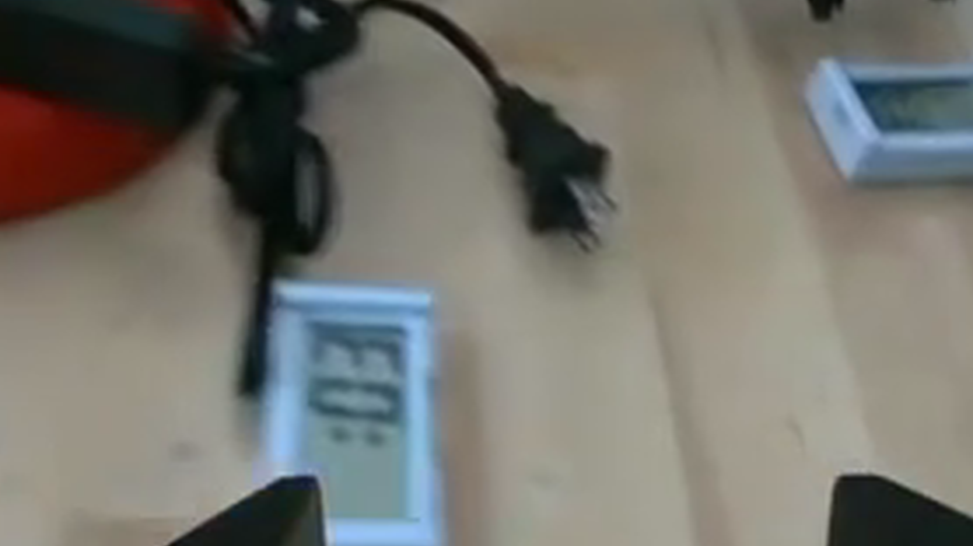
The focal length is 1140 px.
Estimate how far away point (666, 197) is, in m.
0.296
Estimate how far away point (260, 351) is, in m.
0.239
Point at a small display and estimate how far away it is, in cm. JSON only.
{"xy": [953, 103], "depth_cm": 32.1}
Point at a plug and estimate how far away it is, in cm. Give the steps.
Pixel: (558, 155)
Edges: (543, 103), (578, 242)
Span in pixels = √((578 - 543)² + (242 - 103)²) = 143 px
Physical span ≈ 3.6 cm
Distance = focal length × physical span / span in pixels = 1140 × 3.6 / 143 = 28.7 cm
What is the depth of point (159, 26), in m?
0.233
